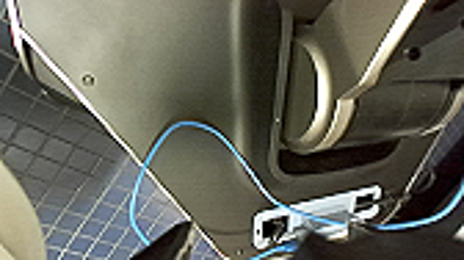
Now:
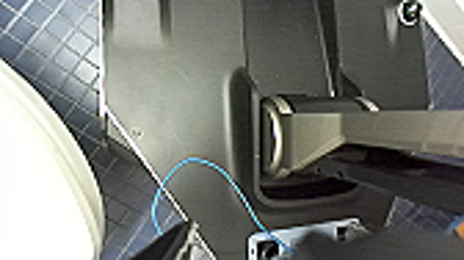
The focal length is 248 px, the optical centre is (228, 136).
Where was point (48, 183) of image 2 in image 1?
out of view
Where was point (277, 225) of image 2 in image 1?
[290, 200]
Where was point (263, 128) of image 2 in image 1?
[291, 79]
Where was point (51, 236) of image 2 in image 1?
out of view
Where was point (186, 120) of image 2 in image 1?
[171, 59]
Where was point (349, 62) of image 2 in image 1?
out of view
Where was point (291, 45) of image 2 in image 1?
out of view
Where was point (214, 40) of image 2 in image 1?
out of view
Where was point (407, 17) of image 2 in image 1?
out of view
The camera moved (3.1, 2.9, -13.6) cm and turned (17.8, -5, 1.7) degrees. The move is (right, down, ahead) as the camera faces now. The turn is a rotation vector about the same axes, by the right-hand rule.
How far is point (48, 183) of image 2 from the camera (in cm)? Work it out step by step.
Same point in image 1: out of view, so can't triangulate
Estimated depth ≈ 23.8 cm
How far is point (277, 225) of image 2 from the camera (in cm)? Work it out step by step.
Same point in image 1: (290, 200)
Lens distortion: small
With the camera's turn undone = (290, 200) rotated by (-17.8, 5, -1.7) degrees = (328, 293)
Shift in y = 293 - 225 = 68 px
Pixels from centre = 293 - 136 = 157 px
Depth = (focal length * move down - pixels from centre * move ahead) / shift = (248 * 2.9 - 157 * (-13.6)) / 68 = (719.2 - (-2135.2)) / 68 = 2854.4 / 68 = 42.0 cm
